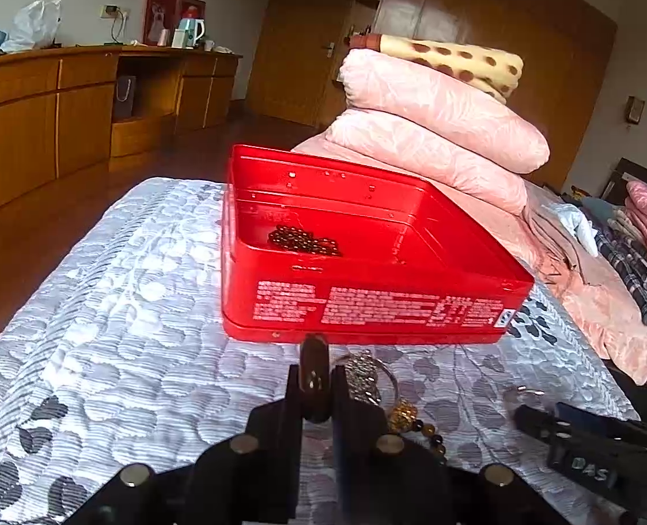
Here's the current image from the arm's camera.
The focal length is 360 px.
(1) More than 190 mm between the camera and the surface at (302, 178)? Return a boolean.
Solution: True
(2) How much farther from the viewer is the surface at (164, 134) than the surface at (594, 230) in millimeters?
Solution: 775 mm
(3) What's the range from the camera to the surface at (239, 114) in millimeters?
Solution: 3607 mm
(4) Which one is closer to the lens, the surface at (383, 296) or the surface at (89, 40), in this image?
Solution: The surface at (383, 296)
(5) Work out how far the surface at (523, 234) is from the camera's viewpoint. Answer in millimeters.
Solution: 885 mm
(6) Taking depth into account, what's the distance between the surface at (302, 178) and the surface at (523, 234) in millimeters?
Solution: 755 mm
